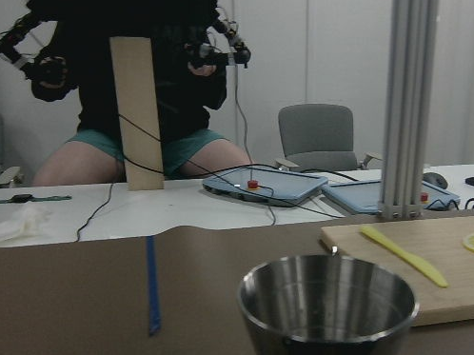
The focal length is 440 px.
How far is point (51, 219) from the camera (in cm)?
98.8
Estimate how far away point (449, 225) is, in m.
0.66
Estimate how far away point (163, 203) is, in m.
1.11
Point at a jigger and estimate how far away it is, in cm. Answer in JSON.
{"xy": [329, 318], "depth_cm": 14.4}
